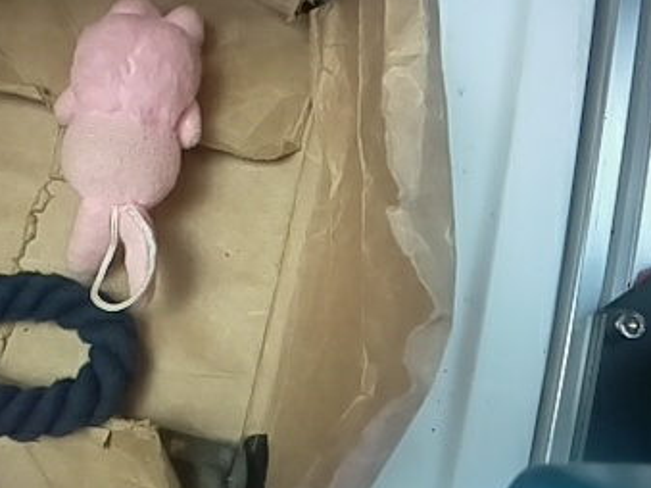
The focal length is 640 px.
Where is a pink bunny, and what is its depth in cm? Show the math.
Pixel: (129, 108)
Edges: (61, 153), (180, 155)
Apparent size = sqrt((180 - 61)**2 + (155 - 153)**2) = 119 px
Real size ~ 3.7 cm
Depth = focal length * real size / apparent size = 640 * 3.7 / 119 = 19.9 cm
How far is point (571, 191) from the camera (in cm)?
21.9
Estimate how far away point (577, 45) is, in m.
0.220
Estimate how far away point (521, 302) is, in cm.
21.6
